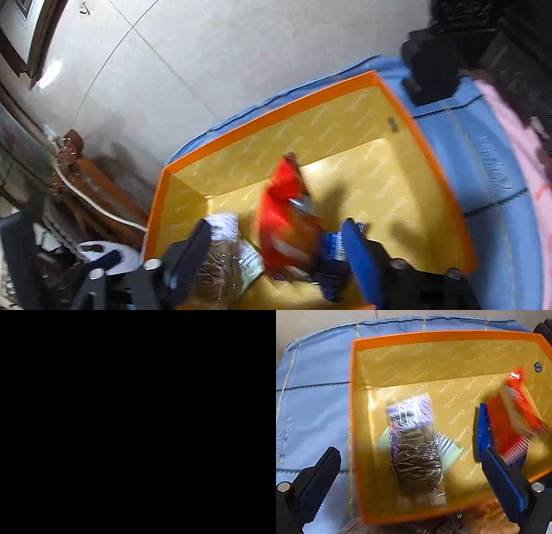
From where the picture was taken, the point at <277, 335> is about 328mm away.
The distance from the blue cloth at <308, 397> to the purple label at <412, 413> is 198mm.
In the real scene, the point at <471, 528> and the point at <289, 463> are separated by 281mm, point to point.
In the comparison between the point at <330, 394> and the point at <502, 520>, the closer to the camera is the point at <502, 520>.
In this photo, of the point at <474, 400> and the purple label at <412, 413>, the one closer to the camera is the purple label at <412, 413>.
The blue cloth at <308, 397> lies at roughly 296mm from the camera.
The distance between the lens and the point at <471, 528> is 179mm.
